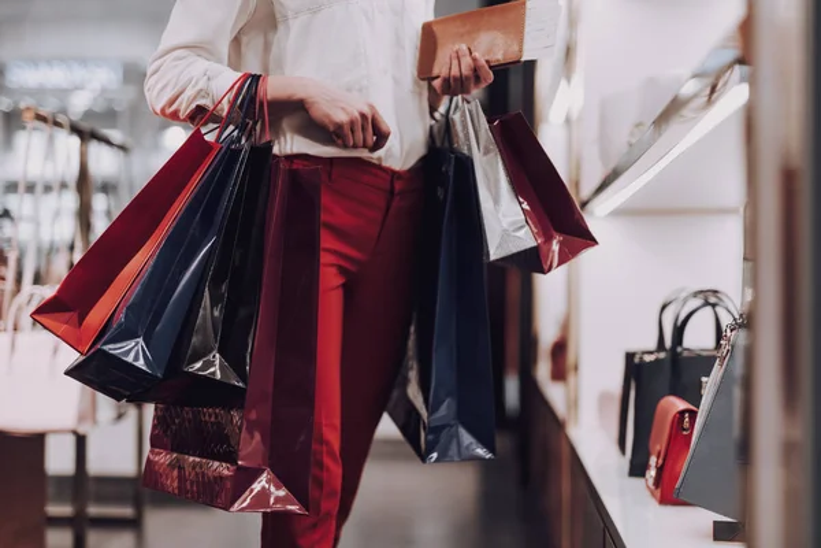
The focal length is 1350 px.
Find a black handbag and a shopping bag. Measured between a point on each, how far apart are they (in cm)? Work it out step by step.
Black handbag: pixel (667, 371), depth ~ 261.0 cm
Shopping bag: pixel (275, 381), depth ~ 201.4 cm
Difference across the image ~ 69.9 cm
Depth difference = 261.0 - 201.4 = 59.6 cm
Straight-line distance = sqrt(difference across the image**2 + depth difference**2) = sqrt(69.9**2 + 59.6**2) = 91.9 cm
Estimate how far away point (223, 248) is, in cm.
202.6
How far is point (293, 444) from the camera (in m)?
2.004
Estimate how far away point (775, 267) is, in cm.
131.7
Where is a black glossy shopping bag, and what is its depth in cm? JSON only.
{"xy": [449, 326], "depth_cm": 220.6}
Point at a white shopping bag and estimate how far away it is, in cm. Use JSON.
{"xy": [487, 178], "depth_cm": 221.7}
